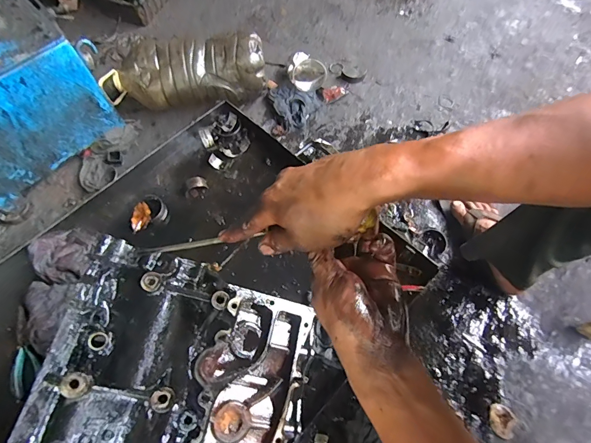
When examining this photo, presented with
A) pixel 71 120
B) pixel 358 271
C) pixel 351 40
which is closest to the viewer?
pixel 358 271

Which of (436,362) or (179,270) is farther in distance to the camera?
(436,362)

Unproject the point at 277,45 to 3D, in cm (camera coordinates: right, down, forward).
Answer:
(-5.5, -55.1, 117.7)

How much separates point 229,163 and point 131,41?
59.9 centimetres

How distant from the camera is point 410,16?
48.43 inches

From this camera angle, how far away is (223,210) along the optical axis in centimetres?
90.8

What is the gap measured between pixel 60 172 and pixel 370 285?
0.95 m

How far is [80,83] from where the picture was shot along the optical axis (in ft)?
2.76

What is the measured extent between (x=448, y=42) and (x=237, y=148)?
2.434 ft

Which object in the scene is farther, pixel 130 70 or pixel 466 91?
pixel 466 91

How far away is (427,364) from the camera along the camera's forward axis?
747 millimetres

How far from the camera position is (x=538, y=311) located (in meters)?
0.78

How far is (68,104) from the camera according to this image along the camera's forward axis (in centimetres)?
85.6

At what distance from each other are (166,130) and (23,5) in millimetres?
374

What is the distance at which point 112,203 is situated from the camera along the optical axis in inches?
36.35

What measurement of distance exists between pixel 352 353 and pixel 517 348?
2.109ft

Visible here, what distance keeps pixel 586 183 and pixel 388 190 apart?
130mm

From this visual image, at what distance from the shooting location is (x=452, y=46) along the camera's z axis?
1136mm

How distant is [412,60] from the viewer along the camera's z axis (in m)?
1.14

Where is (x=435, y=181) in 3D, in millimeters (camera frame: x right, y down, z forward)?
(97, -27, 251)

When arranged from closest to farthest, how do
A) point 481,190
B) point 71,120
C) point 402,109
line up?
point 481,190 → point 71,120 → point 402,109

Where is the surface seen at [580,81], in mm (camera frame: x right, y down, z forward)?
(878, -431, 1099)
